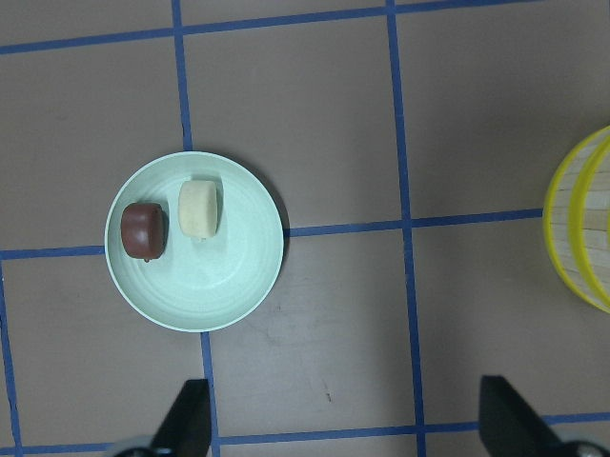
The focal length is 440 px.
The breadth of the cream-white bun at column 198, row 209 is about 42 millimetres.
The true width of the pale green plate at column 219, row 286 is 201 millimetres.
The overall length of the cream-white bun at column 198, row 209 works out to 64 millimetres.
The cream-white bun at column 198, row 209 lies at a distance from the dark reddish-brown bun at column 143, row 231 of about 66 millimetres.
